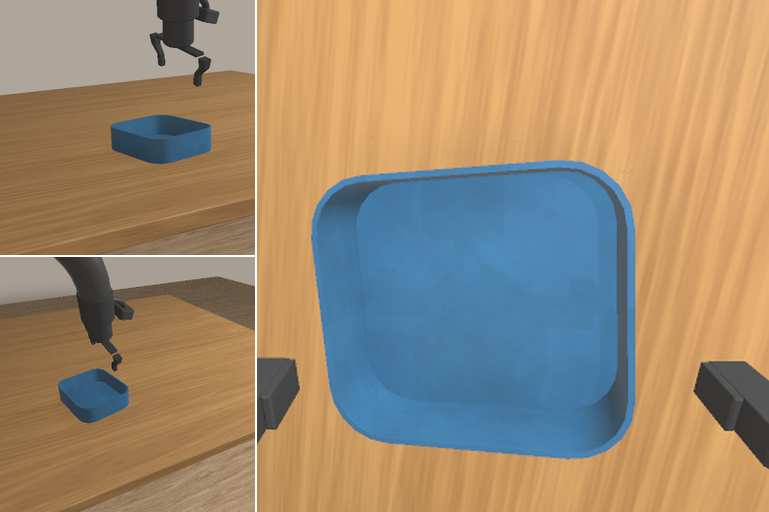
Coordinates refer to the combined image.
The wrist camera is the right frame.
Question: depth check: the spot at pixel 495,500 beyond the spot at pixel 462,151?
Answer: Yes.

Question: Depth of the spot at pixel 480,372 from the viewer?
Answer: 0.264 m.

Question: Say the depth of the tray seen at 480,307.
Answer: 0.257 m.

